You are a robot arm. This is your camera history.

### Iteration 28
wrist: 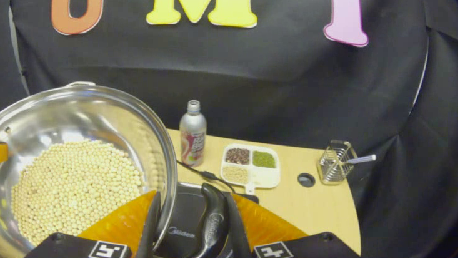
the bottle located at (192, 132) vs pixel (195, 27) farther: Pixel (195, 27)
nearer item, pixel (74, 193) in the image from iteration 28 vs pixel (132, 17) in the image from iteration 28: Pixel (74, 193) in the image from iteration 28
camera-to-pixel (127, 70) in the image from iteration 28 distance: 63.5 centimetres

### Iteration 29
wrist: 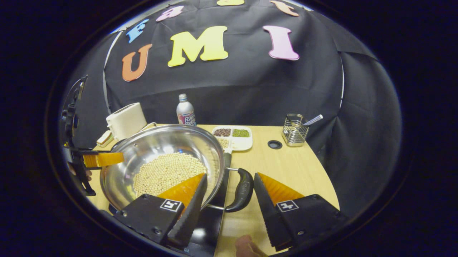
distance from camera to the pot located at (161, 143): 26.4 centimetres
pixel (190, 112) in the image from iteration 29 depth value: 37.4 centimetres

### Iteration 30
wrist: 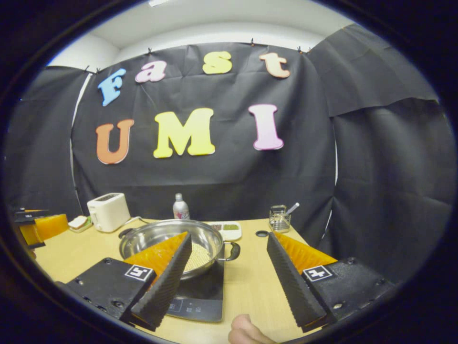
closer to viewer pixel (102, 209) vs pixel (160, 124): Pixel (102, 209)

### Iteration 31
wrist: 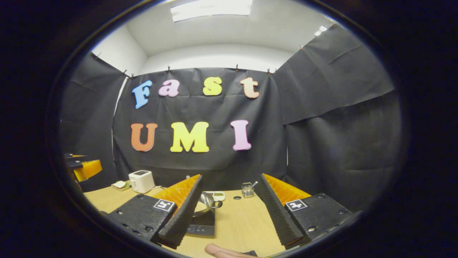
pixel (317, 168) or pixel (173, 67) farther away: Pixel (173, 67)
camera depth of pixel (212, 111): 108.5 centimetres
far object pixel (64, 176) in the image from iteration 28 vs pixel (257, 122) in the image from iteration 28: Pixel (257, 122) in the image from iteration 28
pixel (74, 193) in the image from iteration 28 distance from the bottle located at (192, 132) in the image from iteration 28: 31.0 centimetres
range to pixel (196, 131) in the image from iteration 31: 102.3 centimetres
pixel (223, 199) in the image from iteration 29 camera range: 18.2 centimetres
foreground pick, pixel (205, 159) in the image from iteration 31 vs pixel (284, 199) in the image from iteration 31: Pixel (284, 199) in the image from iteration 31
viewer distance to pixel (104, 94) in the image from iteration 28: 19.8 centimetres
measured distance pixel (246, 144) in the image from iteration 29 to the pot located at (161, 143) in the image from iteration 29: 26.4 centimetres
